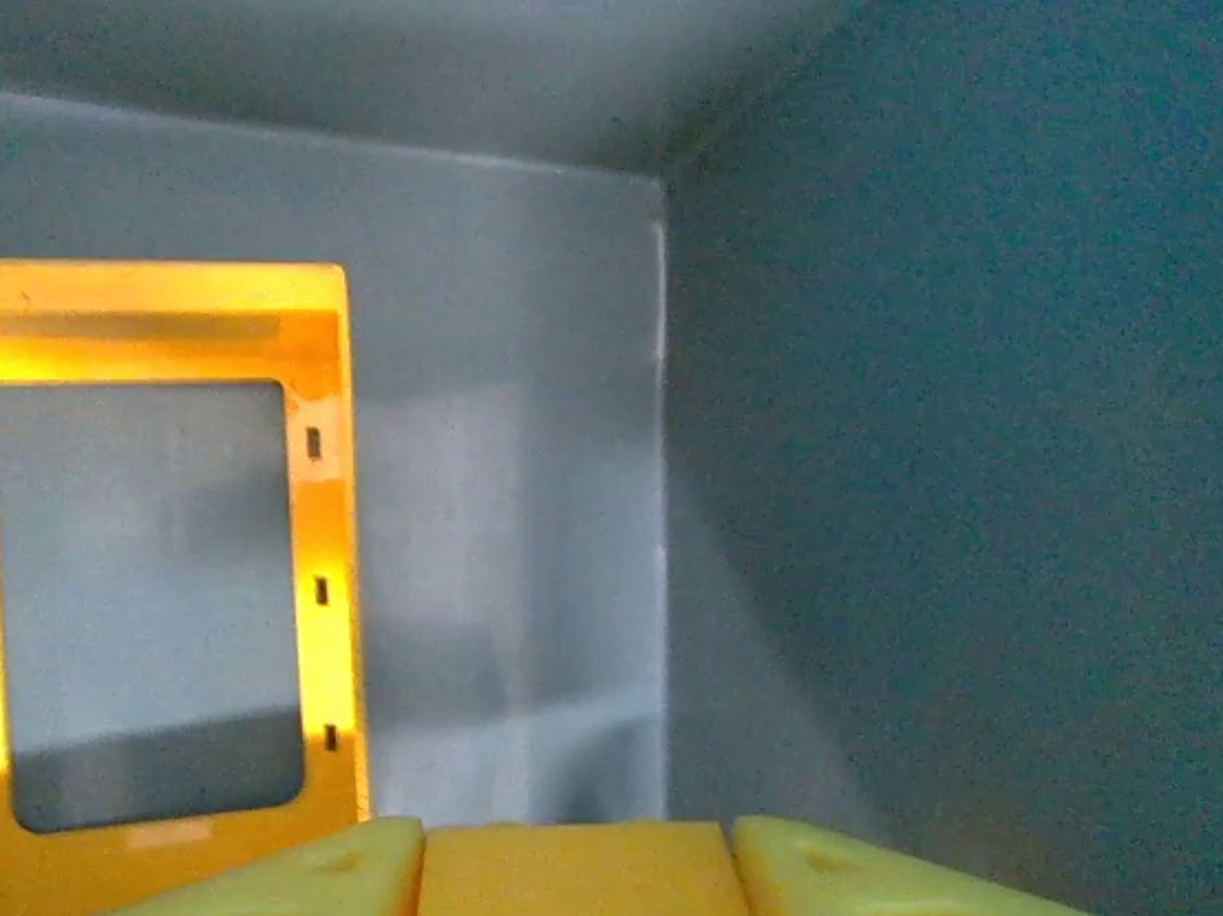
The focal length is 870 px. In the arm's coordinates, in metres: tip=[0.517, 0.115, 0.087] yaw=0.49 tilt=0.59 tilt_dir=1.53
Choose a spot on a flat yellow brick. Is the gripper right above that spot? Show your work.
Flat yellow brick: at (564, 892)
Where the gripper would land: (579, 859)
Offset right in the picture ≈ -0.005 m
Offset up in the picture ≈ 0.001 m
Picture right, in the arm's axes = (cos(yaw), sin(yaw)) = (cos(0.49), sin(0.49)) = (0.882, 0.471)
Picture up, in the arm's axes = (-sin(yaw), cos(yaw)) = (-0.471, 0.882)
Move = offset right × picture right + offset up × picture up = -0.005 × (0.882, 0.471) + 0.001 × (-0.471, 0.882) = (-0.005, -0.001) m
New position = tip + move = (0.517, 0.115) + (-0.005, -0.001) = (0.512, 0.114) m
Length of the move = √((-0.005)² + (-0.001)²) = 0.005 m
Lined up (within 0.02 m)? 0.005 < 0.02, so yes
